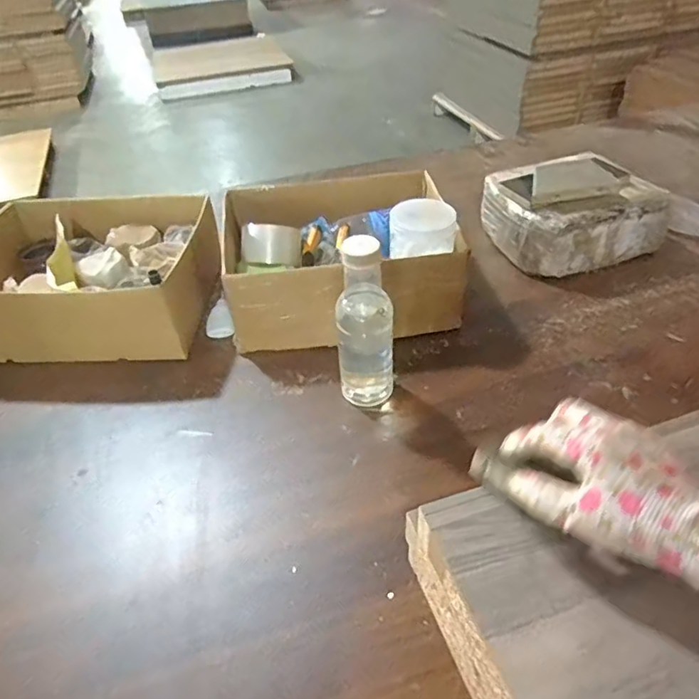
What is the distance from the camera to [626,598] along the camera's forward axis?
0.364m

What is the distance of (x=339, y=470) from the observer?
591 mm

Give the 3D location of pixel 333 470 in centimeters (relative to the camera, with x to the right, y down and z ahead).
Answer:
(-1.7, 13.1, 59.3)

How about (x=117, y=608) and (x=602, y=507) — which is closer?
(x=602, y=507)

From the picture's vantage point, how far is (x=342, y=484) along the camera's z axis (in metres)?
0.578

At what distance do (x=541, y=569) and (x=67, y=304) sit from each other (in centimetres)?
57.3

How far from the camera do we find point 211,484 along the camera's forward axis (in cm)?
58.4

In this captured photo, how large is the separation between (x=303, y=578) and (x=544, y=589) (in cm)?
22.5

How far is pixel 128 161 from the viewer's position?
8.073 feet

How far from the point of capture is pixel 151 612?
485mm

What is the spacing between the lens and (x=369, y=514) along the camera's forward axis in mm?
550

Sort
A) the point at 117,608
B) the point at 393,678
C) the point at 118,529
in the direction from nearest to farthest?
the point at 393,678
the point at 117,608
the point at 118,529

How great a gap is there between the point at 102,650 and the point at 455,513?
0.324 meters

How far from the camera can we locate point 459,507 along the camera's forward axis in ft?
1.379

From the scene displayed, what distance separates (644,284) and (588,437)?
0.550 meters

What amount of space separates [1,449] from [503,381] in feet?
1.928

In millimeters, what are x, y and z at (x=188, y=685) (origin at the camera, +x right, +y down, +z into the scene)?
(-131, 273, 444)

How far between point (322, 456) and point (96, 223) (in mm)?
525

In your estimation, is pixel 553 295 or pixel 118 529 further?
pixel 553 295

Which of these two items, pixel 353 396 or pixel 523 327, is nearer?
pixel 353 396

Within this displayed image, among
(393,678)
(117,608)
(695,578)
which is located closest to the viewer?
(695,578)

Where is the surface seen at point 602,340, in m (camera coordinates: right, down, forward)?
(0.336, -0.012, 0.725)

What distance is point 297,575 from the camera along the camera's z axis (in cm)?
50.5
